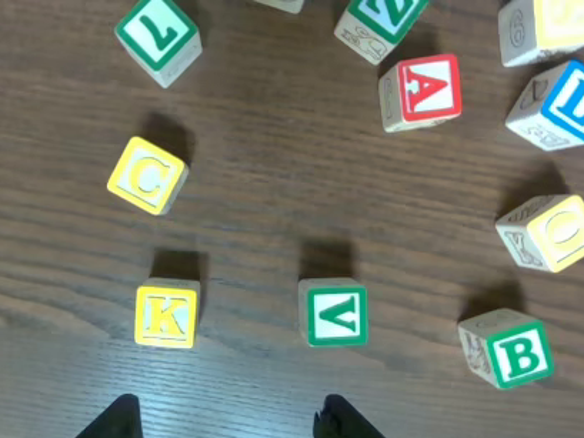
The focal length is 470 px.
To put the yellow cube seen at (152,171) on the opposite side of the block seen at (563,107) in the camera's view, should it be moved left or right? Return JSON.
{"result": "right"}
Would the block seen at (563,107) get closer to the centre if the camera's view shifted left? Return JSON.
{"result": "no"}
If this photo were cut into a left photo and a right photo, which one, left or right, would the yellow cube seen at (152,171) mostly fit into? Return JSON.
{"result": "left"}
